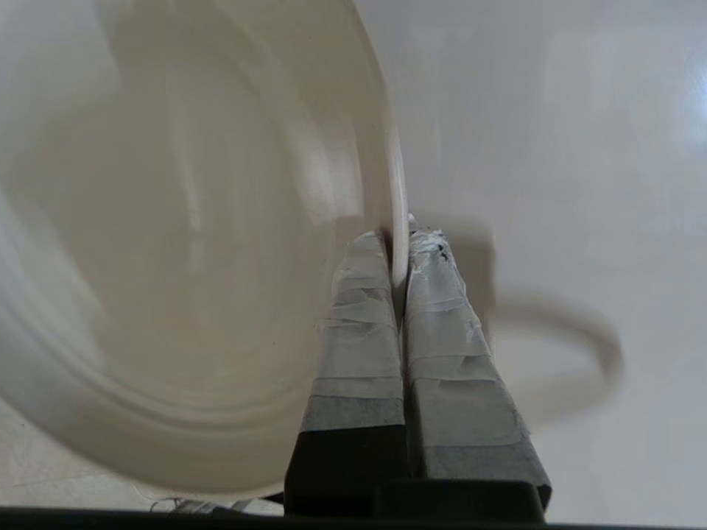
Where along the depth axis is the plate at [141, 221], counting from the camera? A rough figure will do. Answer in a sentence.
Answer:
The plate at [141, 221] has a depth from the camera of 8 inches.
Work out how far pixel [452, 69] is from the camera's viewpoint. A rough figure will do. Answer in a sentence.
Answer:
The z-distance from the camera to pixel [452, 69] is 6 inches.
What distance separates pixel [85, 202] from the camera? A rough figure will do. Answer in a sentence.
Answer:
Looking through the camera, pixel [85, 202] is about 8 inches away.
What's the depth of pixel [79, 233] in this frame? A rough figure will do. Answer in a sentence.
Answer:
Pixel [79, 233] has a depth from the camera of 8 inches.
